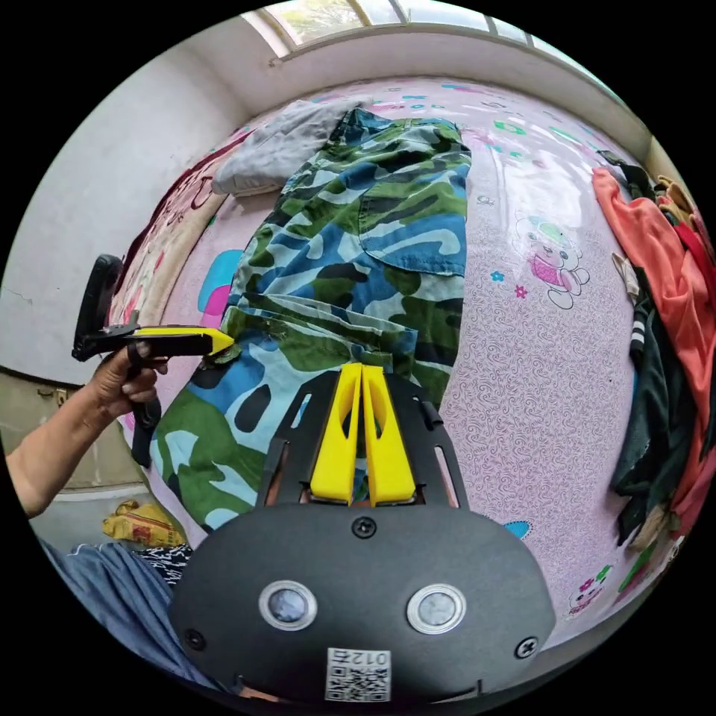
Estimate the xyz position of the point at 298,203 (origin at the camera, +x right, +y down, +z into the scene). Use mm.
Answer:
(-107, -287, 300)

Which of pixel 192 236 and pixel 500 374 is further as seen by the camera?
pixel 192 236

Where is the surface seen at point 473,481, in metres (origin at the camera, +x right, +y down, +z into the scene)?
(0.131, 0.132, 0.197)

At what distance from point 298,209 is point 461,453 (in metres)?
0.439

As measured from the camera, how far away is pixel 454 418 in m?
0.217

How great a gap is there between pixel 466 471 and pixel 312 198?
0.474m

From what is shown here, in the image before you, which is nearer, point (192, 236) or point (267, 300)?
point (267, 300)

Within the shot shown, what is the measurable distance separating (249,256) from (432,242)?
284mm

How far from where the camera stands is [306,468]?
65 mm

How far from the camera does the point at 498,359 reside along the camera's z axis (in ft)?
0.696

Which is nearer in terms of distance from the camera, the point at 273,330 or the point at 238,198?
the point at 273,330

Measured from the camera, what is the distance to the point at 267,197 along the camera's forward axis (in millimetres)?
401

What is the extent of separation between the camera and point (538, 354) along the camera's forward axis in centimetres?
19.9

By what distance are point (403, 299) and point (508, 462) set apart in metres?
0.219

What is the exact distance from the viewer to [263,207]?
392mm

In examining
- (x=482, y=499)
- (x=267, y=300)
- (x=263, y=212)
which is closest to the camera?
(x=482, y=499)

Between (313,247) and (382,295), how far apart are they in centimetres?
13.7

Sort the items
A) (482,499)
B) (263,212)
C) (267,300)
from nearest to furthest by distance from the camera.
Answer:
1. (482,499)
2. (267,300)
3. (263,212)

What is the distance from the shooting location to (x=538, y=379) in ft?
0.640

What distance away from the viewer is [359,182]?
277 mm

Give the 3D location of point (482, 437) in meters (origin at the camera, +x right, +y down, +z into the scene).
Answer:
(0.139, 0.081, 0.204)

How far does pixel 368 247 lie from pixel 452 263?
0.100m

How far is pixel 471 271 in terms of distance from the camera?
237mm
